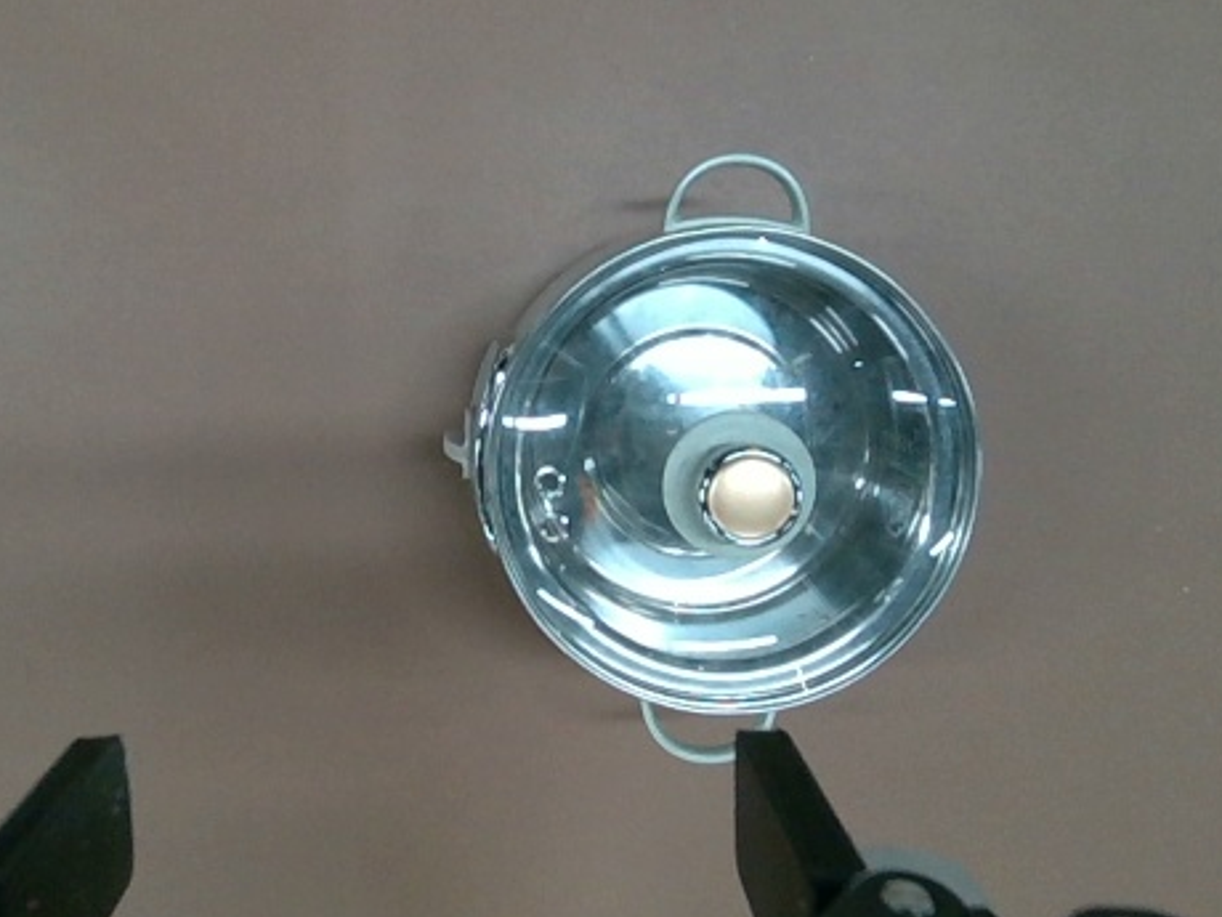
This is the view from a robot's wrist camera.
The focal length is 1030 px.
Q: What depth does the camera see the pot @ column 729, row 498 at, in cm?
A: 46.5 centimeters.
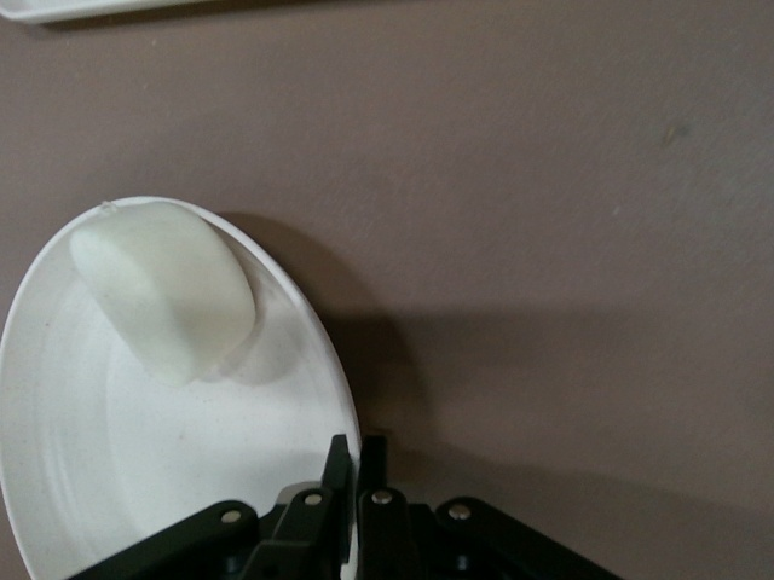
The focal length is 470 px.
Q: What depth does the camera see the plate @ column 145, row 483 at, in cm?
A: 19.6 centimeters.
